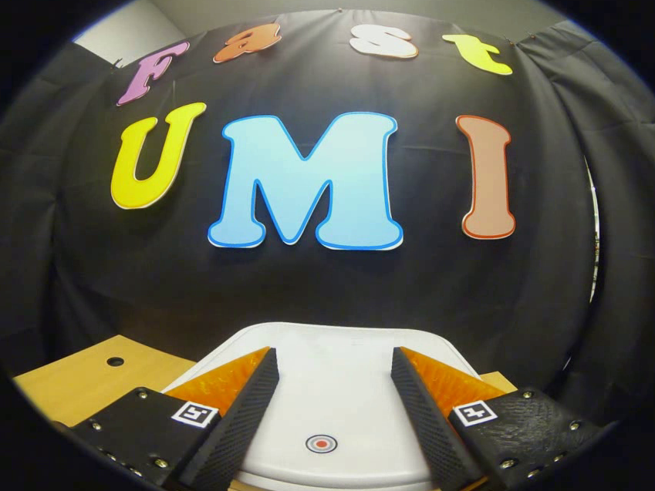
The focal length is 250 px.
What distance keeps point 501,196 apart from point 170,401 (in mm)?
578

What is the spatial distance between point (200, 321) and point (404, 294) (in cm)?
43.6

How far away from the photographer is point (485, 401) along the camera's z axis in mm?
61

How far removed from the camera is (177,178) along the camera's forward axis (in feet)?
1.441

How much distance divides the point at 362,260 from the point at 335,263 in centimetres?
4.7

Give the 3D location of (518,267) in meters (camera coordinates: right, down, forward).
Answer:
(0.432, 0.054, 0.431)

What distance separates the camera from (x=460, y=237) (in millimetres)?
418

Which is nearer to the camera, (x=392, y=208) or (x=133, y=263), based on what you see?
(x=392, y=208)

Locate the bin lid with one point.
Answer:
(333, 395)

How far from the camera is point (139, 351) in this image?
1.639 feet

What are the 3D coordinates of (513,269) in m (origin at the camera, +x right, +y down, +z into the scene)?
(0.414, 0.060, 0.432)

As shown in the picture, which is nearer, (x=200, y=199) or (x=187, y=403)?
(x=187, y=403)

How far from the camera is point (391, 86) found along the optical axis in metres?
0.407

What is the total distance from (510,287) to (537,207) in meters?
0.223

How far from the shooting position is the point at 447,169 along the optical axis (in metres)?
0.402

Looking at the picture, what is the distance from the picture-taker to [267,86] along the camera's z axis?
430 millimetres

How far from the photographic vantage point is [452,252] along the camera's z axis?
422 mm
